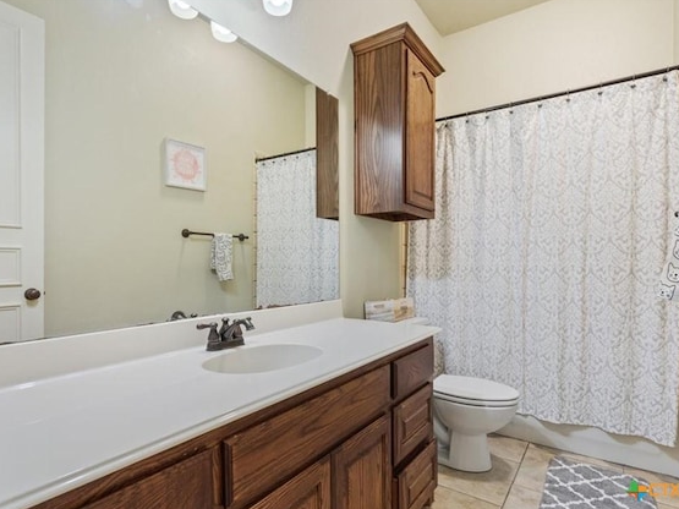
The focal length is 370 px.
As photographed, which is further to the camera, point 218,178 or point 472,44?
point 472,44

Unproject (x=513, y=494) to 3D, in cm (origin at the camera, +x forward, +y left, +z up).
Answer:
(178, -83, -115)

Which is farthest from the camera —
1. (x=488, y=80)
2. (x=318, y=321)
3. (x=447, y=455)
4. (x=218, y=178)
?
(x=488, y=80)

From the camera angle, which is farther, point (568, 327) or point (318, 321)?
point (568, 327)

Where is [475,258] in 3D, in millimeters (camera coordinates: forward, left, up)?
(2447, -892, -28)

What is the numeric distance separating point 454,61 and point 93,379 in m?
3.11

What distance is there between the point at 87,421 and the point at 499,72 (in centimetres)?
308

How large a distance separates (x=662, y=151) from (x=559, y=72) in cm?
92

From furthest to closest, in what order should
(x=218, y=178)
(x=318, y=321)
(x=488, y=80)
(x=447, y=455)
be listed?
(x=488, y=80) > (x=447, y=455) > (x=318, y=321) > (x=218, y=178)

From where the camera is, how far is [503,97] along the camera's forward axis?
8.83 ft

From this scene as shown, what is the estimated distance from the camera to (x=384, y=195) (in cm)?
190

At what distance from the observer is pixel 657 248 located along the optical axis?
6.36 ft

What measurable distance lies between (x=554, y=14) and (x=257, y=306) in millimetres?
2768

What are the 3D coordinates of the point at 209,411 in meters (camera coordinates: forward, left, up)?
(0.69, 0.24, -0.29)

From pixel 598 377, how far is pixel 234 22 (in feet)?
8.21

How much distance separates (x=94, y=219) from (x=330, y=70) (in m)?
1.33

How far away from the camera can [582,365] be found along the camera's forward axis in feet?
6.95

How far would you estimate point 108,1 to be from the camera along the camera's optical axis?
1048 millimetres

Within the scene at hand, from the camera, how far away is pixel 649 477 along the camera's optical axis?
194cm

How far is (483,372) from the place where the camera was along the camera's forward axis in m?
2.40

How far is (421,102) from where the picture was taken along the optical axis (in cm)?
204

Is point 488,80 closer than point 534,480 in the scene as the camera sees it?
No

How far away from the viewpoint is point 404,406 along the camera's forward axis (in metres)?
1.37
